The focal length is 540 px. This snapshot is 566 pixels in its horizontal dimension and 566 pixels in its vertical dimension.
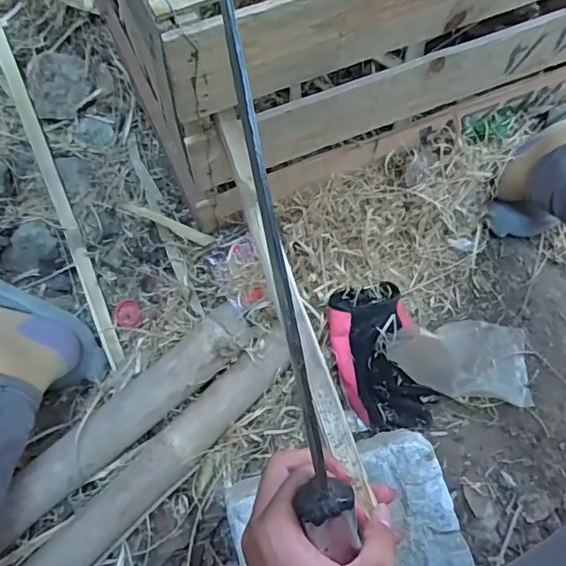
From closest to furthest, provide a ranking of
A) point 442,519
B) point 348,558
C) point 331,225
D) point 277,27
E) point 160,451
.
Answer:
point 348,558 → point 277,27 → point 442,519 → point 160,451 → point 331,225

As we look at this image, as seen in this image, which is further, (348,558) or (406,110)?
(406,110)

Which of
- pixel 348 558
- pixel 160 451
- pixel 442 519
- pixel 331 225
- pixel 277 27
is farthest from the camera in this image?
pixel 331 225

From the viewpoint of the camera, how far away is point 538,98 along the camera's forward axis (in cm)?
67.1

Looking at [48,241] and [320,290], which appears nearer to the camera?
[320,290]

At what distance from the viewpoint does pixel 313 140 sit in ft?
1.734

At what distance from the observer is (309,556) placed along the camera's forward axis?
282 millimetres

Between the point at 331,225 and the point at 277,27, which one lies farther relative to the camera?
the point at 331,225

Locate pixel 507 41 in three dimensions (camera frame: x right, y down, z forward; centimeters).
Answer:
(21.6, -23.2, 51.7)

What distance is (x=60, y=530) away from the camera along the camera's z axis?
1.736 ft

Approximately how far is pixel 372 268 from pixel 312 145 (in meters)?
0.161

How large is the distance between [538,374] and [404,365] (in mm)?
170

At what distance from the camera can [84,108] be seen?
0.701 meters

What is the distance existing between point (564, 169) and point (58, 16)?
678mm

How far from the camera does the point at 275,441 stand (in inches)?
22.97

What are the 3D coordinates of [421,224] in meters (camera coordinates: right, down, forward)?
(0.161, -0.068, 0.625)

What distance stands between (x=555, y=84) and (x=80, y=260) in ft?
2.026

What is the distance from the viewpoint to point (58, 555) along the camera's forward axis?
52.7cm

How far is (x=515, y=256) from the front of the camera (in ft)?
2.212

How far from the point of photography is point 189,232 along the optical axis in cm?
64.4

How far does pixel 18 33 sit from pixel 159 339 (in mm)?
479

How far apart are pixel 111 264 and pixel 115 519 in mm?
287

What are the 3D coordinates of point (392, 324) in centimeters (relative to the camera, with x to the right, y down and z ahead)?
(12.0, 4.6, 59.0)
